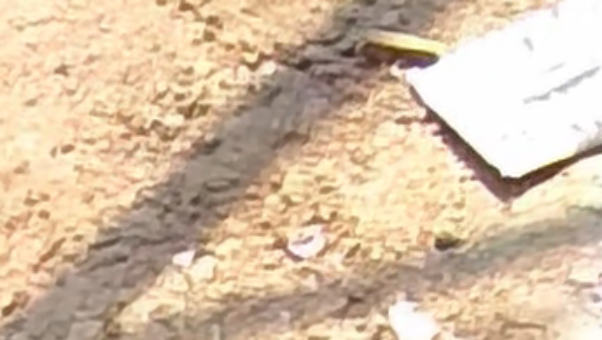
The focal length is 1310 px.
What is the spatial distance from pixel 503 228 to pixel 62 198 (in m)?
0.208

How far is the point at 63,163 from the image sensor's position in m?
0.637

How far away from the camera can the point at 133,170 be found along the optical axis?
0.632 meters

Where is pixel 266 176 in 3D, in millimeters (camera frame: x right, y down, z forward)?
(-16, 3, 610)

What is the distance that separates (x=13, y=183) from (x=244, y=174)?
0.363 ft

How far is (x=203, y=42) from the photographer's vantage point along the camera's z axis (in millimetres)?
679

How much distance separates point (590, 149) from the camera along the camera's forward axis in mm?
589

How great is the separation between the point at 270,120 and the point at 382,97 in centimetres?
5.5

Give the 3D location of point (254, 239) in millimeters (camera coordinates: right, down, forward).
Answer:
(-21, 31, 586)

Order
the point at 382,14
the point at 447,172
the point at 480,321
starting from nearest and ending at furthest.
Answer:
the point at 480,321, the point at 447,172, the point at 382,14

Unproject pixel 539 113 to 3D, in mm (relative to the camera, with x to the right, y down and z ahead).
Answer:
(110, -26, 603)

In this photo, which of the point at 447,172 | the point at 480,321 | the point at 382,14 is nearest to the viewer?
the point at 480,321

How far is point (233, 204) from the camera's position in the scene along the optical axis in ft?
1.980

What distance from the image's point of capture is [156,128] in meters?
0.644

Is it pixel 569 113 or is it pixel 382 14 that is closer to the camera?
pixel 569 113

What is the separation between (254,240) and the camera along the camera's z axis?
1.917 feet

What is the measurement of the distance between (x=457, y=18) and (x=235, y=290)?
19.4 centimetres

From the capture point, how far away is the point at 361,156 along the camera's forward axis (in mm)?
612

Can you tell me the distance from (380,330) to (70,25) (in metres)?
0.269

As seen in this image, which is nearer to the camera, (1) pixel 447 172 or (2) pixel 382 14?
(1) pixel 447 172

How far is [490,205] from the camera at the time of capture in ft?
1.890

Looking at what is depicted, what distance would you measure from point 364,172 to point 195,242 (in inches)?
3.29

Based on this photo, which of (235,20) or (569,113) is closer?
(569,113)
